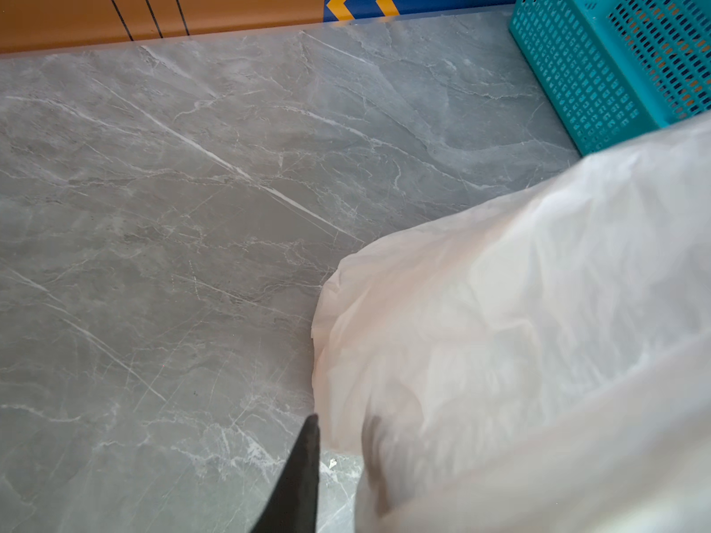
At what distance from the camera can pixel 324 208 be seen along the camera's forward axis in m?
0.347

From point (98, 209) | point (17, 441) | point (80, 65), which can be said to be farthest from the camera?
point (80, 65)

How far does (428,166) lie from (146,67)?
376 millimetres

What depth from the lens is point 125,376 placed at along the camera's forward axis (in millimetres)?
263

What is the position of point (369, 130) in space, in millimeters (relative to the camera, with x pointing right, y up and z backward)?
(18, 168, -393)

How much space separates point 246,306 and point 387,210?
0.190m

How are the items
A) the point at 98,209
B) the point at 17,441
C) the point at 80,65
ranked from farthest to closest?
the point at 80,65, the point at 98,209, the point at 17,441

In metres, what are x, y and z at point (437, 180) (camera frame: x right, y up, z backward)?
(0.104, 0.103, -0.386)

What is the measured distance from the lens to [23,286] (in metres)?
0.270

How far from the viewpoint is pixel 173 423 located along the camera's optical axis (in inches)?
10.21

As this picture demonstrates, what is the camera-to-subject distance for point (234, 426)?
0.267 metres

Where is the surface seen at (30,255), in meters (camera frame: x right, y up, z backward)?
(-0.315, 0.010, -0.279)

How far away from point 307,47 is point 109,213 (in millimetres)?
327

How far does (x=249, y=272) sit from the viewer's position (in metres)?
0.310

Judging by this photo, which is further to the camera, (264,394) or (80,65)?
(80,65)

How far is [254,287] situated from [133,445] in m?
0.158

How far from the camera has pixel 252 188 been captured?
1.112 feet

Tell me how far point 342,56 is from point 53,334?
0.456m

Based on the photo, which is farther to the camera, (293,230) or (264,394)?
(293,230)

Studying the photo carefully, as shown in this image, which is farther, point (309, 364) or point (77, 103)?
point (77, 103)

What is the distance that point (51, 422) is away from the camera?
0.245 m

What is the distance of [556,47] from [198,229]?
527 mm

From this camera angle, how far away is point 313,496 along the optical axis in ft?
0.232
